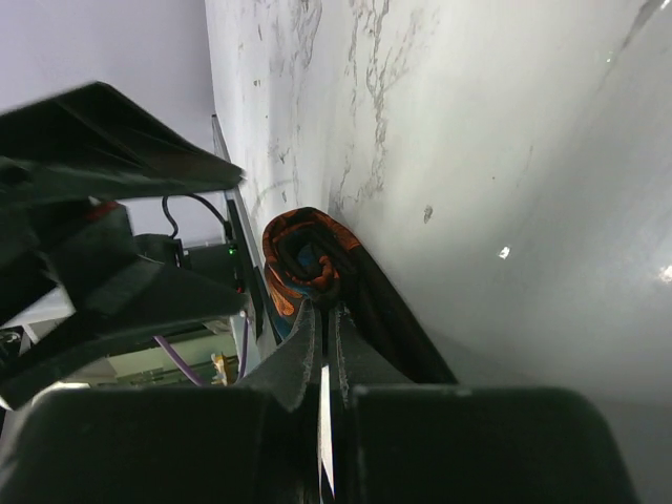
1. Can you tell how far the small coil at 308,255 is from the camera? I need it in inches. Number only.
6.3
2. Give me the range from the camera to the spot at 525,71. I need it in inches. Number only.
2.8
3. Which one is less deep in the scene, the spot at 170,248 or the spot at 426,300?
spot at 426,300
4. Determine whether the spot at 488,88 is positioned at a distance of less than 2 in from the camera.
No.
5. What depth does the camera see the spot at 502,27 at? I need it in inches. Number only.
2.9
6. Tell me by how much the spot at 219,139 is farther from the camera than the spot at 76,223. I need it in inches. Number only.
16.0
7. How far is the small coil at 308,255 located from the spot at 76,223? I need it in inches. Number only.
5.2
